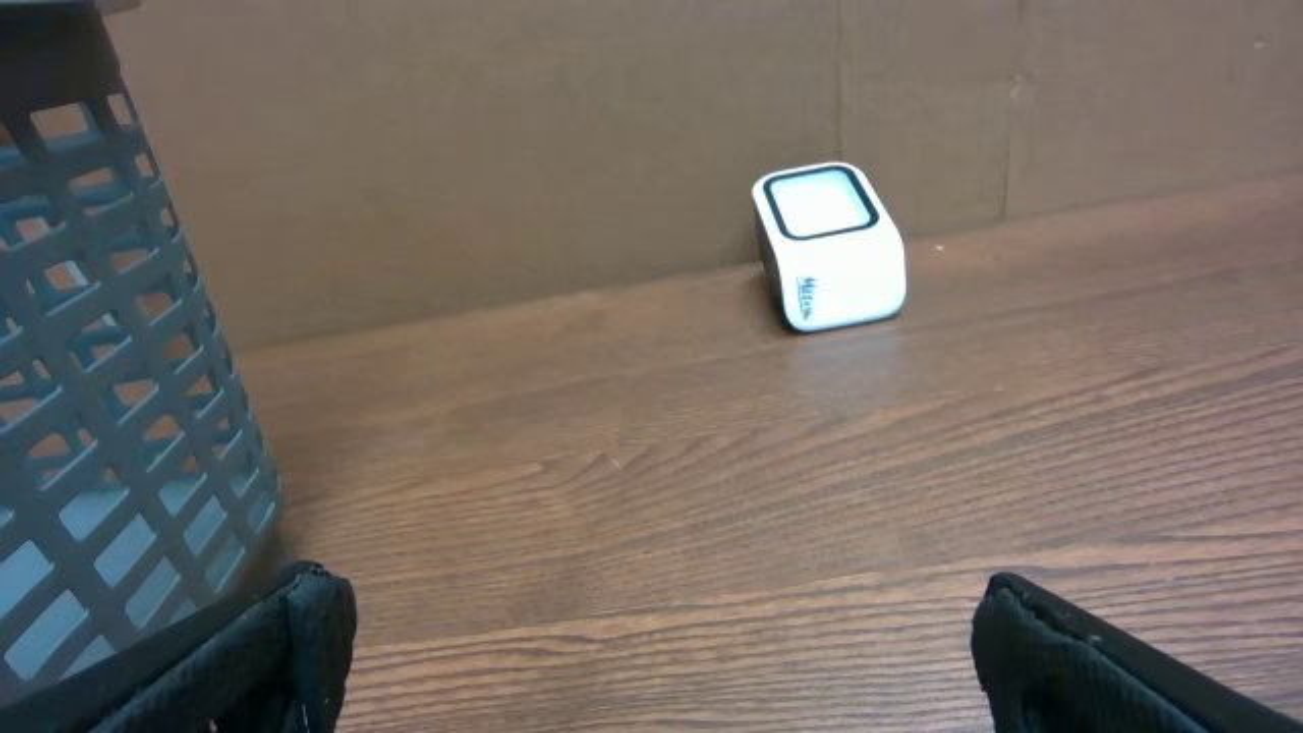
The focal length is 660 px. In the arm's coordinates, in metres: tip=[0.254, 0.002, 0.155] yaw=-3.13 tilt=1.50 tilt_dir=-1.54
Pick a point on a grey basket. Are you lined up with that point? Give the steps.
Grey basket: at (137, 471)
Spot straight below the gripper: below the image
Error right in the image: about -0.207 m
Error up in the image: about 0.128 m
Image right, in the arm's axes = (cos(yaw), sin(yaw)) = (cos(-3.13), sin(-3.13)) = (-1.000, -0.012)
Image up, in the arm's axes = (-sin(yaw), cos(yaw)) = (0.012, -1.000)
Move = error right * image right + error up * image up = -0.207 * (-1.000, -0.012) + 0.128 * (0.012, -1.000) = (0.209, -0.126) m
Target = tip + move = (0.254, 0.002) + (0.209, -0.126) = (0.463, -0.124) m
Distance to move = sqrt(0.209^2 + (-0.126)^2) = 0.244 m
Lined up (within 0.02 m)? 0.244 >= 0.02, so no
